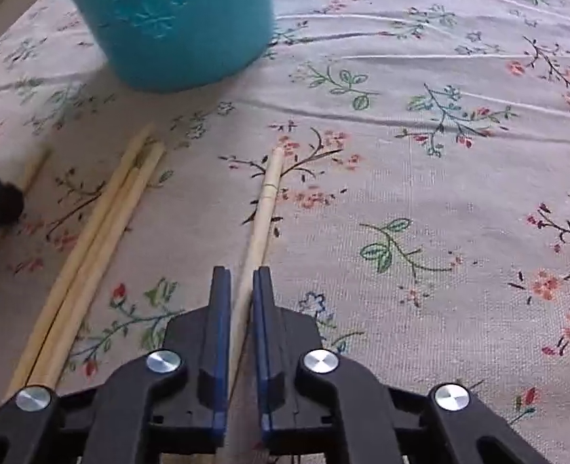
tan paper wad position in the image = No tan paper wad in view
depth of the lone chopstick located at (267, 200) = 15.5cm
the spot at pixel (164, 181) compared to the spot at pixel (226, 255), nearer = The spot at pixel (226, 255)
